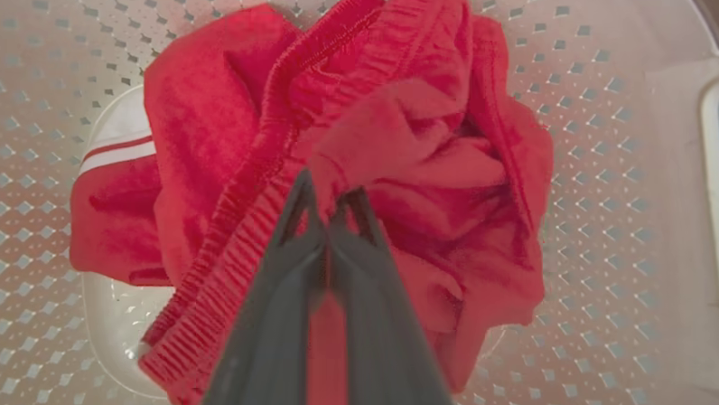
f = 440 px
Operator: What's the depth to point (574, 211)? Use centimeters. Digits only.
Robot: 23.1
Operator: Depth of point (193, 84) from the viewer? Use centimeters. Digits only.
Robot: 18.2
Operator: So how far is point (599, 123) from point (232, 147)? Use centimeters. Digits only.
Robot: 16.5
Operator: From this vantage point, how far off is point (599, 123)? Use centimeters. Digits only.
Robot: 20.6
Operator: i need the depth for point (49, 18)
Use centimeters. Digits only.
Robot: 16.4
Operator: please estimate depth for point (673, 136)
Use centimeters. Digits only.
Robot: 17.8
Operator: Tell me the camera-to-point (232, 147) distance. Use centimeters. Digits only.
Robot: 17.8
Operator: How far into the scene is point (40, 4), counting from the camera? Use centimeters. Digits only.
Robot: 15.7
